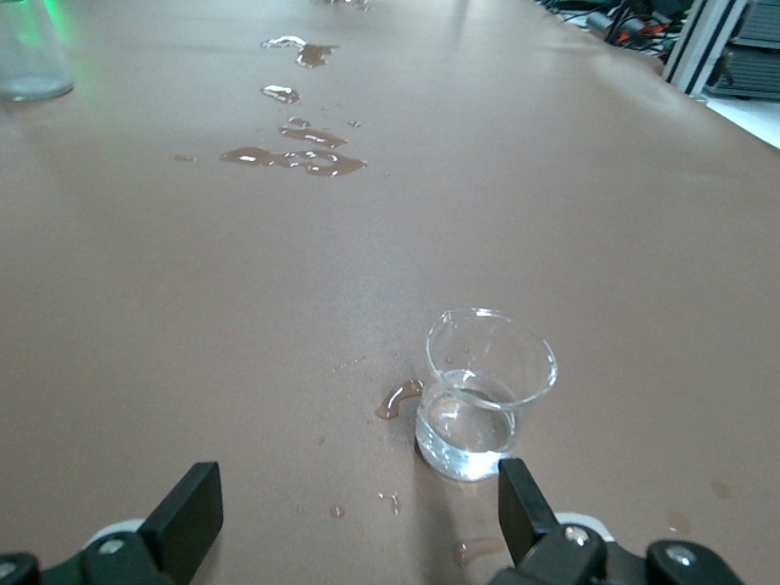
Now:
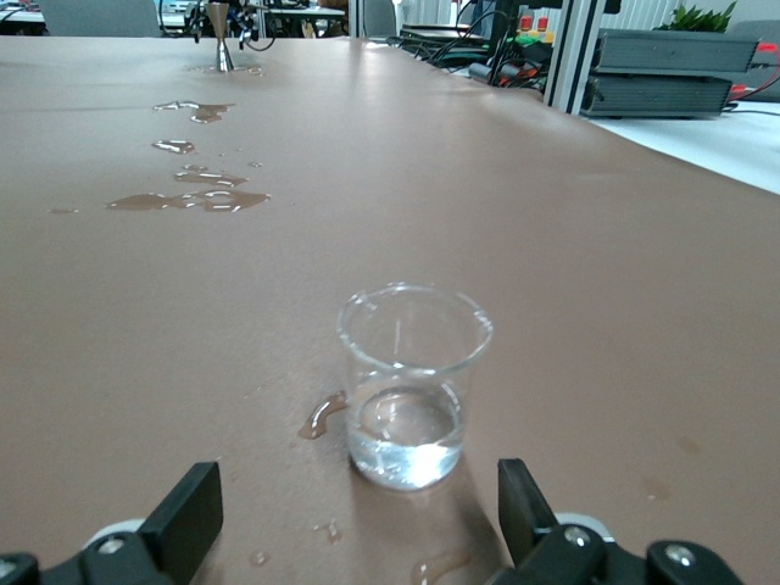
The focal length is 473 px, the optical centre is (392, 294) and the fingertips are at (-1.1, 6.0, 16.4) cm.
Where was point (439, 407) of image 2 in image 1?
[497, 414]
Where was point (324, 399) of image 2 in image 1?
[399, 384]
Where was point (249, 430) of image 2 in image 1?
[334, 402]
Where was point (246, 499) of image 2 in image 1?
[329, 461]
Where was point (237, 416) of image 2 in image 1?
[325, 387]
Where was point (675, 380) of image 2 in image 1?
[722, 421]
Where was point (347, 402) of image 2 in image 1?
[419, 391]
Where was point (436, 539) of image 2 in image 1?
[478, 525]
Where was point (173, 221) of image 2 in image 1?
[278, 181]
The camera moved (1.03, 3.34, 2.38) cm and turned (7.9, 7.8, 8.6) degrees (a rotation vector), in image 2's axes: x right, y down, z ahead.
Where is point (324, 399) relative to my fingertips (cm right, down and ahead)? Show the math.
Same point in image 1: (399, 384)
Lens distortion: small
With the camera's turn undone = (399, 384) rotated by (-7.9, -7.8, -8.6) degrees = (353, 457)
Disparity in y = 457 - 399 = 58 px
Pixels from centre = 457 - 294 = 163 px
Depth = (focal length * move down - pixels from centre * move ahead) / disparity = (473 * 3.34 - 163 * 2.38) / 58 = (1579.82 - 387.94) / 58 = 1191.88 / 58 = 20.5 cm
Right of the camera = (x - centre x) * depth / focal length = (324 - 392) * 20.5 / 473 = -2.9 cm
Down from the camera = (y - centre y) * depth / focal length = (399 - 294) * 20.5 / 473 = 4.6 cm
From the fingertips = (right, down, depth) - fingertips = (-2.9, 4.6, 20.5) - (-1.1, 6.0, 16.4) = (-1.8, -1.4, 4.1) cm
Is that point where the fingertips would close? no
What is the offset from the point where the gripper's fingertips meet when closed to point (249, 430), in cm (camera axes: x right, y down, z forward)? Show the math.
Same point in image 1: (334, 402)
Lens distortion: small
With the camera's turn undone = (334, 402) rotated by (-7.9, -7.8, -8.6) degrees = (286, 490)
Disparity in y = 490 - 430 = 60 px
Pixels from centre = 490 - 294 = 196 px
Depth = (focal length * move down - pixels from centre * move ahead) / disparity = (473 * 3.34 - 196 * 2.38) / 60 = (1579.82 - 466.48) / 60 = 1113.34 / 60 = 18.6 cm
Right of the camera = (x - centre x) * depth / focal length = (249 - 392) * 18.6 / 473 = -5.6 cm
Down from the camera = (y - centre y) * depth / focal length = (430 - 294) * 18.6 / 473 = 5.3 cm
From the fingertips = (right, down, depth) - fingertips = (-5.6, 5.3, 18.6) - (-1.1, 6.0, 16.4) = (-4.5, -0.7, 2.2) cm
Is that point where the fingertips would close? no
